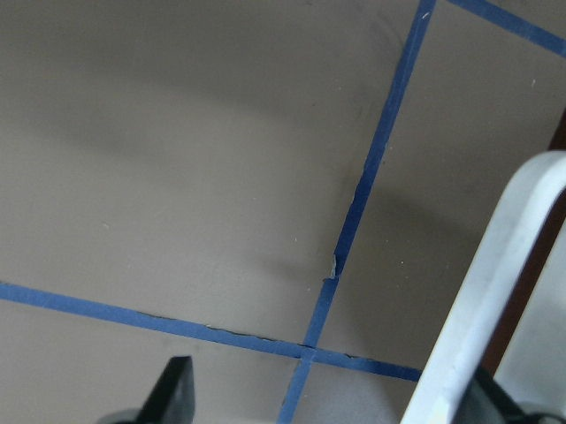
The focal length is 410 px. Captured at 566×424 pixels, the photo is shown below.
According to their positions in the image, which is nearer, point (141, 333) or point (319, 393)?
point (141, 333)

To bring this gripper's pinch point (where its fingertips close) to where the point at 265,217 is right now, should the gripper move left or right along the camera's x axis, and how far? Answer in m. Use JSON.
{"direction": "left", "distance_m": 0.025}

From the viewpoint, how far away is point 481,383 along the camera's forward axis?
121 mm

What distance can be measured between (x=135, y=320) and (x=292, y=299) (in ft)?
0.319

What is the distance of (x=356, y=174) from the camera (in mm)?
257

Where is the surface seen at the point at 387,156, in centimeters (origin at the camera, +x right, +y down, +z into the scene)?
(6.3, -3.3, 25.8)

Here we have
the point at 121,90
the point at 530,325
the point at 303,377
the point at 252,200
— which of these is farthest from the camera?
the point at 303,377

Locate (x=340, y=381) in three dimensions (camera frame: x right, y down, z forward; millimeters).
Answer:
(36, 120, 285)

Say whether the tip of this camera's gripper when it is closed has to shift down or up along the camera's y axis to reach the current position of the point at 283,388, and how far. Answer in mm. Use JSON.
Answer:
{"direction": "down", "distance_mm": 62}

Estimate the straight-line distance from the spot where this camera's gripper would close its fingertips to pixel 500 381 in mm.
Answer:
102

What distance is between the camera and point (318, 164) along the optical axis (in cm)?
25.1

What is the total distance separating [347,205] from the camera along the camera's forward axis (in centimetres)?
26.0

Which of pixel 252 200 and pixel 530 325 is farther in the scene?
pixel 252 200

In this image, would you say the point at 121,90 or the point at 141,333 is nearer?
the point at 121,90

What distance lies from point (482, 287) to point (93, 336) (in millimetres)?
218

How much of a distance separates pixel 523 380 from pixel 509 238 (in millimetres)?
97

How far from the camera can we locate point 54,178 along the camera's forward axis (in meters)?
0.224

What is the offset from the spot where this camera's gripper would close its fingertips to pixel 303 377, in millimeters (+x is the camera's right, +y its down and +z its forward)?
(0, 55, 119)

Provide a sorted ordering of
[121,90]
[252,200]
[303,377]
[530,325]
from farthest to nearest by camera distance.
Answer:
1. [303,377]
2. [252,200]
3. [121,90]
4. [530,325]

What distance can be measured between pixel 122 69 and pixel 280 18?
0.300 feet

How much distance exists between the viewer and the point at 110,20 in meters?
0.214

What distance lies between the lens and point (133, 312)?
0.811 feet

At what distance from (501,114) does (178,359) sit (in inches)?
9.71

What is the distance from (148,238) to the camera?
0.788 feet

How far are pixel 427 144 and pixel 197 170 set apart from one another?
0.476 feet

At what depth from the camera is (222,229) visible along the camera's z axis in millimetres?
248

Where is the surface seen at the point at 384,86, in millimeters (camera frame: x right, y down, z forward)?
(58, -75, 249)
